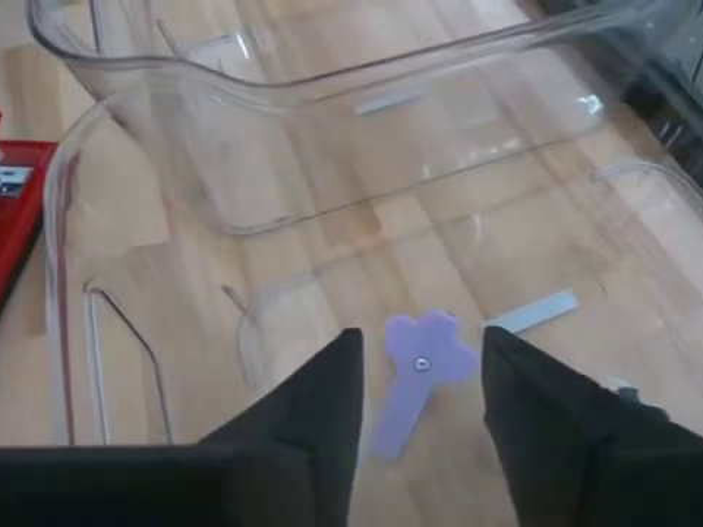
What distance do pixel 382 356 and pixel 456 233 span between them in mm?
68

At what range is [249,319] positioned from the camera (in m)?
0.207

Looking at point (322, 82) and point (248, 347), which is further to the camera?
point (248, 347)

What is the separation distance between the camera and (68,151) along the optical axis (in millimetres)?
116

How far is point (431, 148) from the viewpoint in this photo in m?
0.243

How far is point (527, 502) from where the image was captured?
0.080 metres

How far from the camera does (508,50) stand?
0.508ft

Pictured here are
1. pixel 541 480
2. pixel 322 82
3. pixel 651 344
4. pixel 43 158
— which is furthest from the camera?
pixel 43 158

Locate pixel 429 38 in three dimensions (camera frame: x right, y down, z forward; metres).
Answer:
(0.048, -0.136, 0.284)

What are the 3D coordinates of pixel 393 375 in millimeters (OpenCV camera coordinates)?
(17, 45, 190)

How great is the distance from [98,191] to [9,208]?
0.037 metres

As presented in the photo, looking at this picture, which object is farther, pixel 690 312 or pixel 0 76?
pixel 0 76

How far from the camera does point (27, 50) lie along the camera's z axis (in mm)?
301

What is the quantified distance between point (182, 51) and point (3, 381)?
0.659 ft

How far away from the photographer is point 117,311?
213 millimetres

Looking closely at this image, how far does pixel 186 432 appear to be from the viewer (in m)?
0.187

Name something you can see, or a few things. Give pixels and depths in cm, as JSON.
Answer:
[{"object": "purple staple remover", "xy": [419, 371], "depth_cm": 17.5}]

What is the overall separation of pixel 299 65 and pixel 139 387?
194 millimetres
